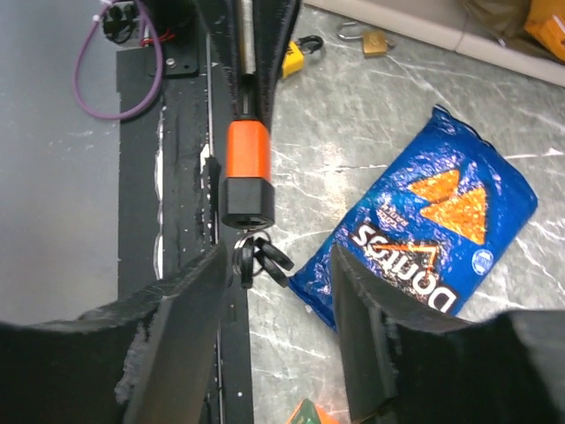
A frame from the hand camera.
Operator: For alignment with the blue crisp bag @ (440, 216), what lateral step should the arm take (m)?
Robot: right by 0.180m
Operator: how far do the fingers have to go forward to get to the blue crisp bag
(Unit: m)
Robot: approx. 0.173m
